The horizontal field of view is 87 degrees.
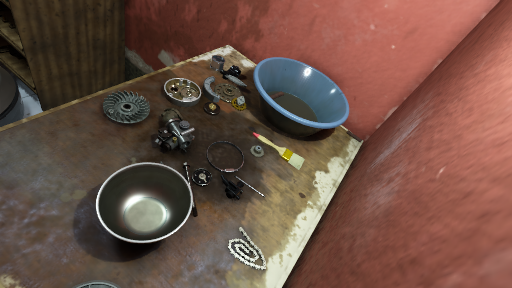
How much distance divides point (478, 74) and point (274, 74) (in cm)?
64.0

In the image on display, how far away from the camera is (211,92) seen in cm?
87.5

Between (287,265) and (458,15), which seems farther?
(458,15)

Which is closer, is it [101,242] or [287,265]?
[101,242]

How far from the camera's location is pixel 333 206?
0.734 m

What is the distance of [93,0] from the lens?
1.291 m

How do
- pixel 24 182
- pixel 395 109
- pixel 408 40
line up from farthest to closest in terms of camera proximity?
1. pixel 395 109
2. pixel 408 40
3. pixel 24 182

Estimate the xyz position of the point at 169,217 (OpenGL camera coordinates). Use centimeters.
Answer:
(-18.6, -15.8, -57.6)

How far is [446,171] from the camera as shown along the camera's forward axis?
309 mm

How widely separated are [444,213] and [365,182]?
35.7 cm

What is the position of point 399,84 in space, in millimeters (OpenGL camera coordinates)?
(479, 199, -896)

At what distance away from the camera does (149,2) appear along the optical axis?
1.333 meters

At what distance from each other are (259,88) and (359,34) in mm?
394

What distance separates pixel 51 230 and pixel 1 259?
0.074 m

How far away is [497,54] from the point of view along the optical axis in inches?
16.75

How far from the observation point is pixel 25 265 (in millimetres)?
449

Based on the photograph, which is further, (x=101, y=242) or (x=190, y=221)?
(x=190, y=221)

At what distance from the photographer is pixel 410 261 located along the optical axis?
0.821ft

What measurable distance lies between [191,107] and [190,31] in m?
0.631

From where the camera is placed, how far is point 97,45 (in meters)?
1.460

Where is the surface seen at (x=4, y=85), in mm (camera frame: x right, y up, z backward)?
(-1129, 263, -1205)

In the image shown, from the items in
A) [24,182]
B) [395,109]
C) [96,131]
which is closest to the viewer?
[24,182]

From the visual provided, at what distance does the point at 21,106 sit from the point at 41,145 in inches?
39.39
